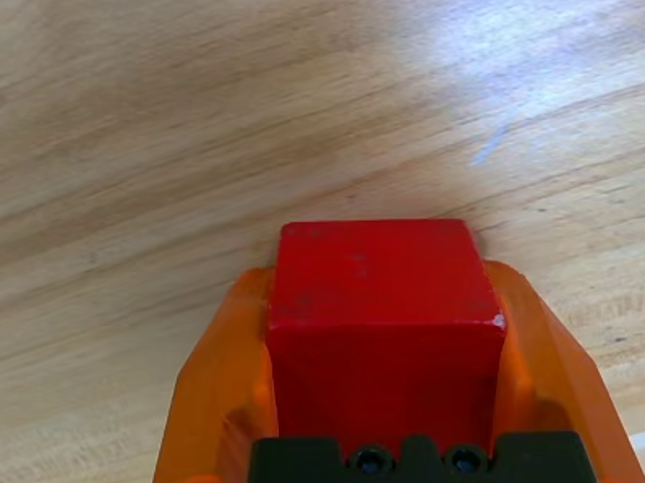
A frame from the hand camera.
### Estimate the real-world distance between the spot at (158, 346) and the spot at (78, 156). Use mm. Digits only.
51

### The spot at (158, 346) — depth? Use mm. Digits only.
159

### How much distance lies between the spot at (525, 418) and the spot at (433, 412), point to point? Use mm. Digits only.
21

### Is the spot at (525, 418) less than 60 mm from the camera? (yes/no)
No.

